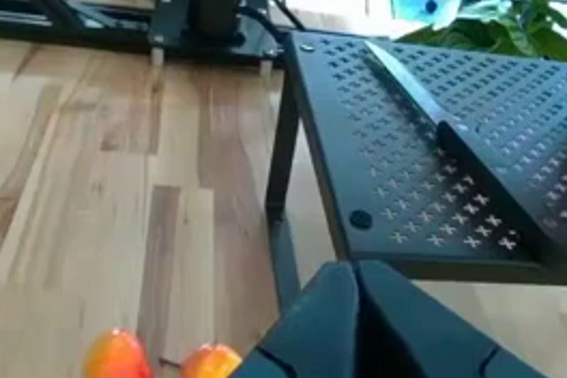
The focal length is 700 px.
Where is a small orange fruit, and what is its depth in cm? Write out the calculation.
Position in the image: (119, 372)
Edges: (86, 361), (147, 361)
Size in pixels = 147 - 86 = 61 px
Real size: about 3.0 cm
Depth = focal length * real size / size in pixels = 700 * 3.0 / 61 = 34.4 cm
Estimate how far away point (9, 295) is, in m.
0.401
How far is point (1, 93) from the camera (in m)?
0.588
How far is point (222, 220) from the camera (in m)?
0.493
